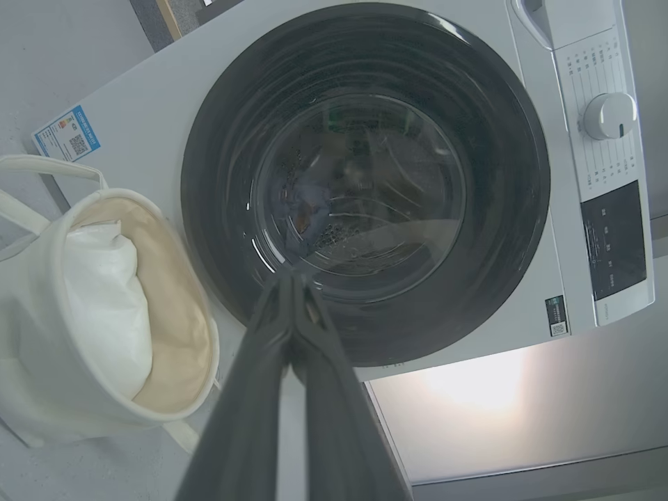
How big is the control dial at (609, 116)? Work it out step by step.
Real span ≈ 5.2 cm
Endpoints: (607, 93), (611, 139)
Span in the image = √((611 − 607)² + (139 − 93)²) = 46 px
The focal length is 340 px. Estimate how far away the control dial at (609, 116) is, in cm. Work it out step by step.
Distance = focal length × real span / span in the image = 340 × 5.2 / 46 = 38.4 cm
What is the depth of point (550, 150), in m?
0.416
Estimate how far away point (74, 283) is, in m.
0.485
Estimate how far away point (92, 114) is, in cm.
53.4
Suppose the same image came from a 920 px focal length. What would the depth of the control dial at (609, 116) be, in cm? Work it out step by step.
Distance = focal length × real span / span in the image = 920 × 5.2 / 46 = 104.0 cm
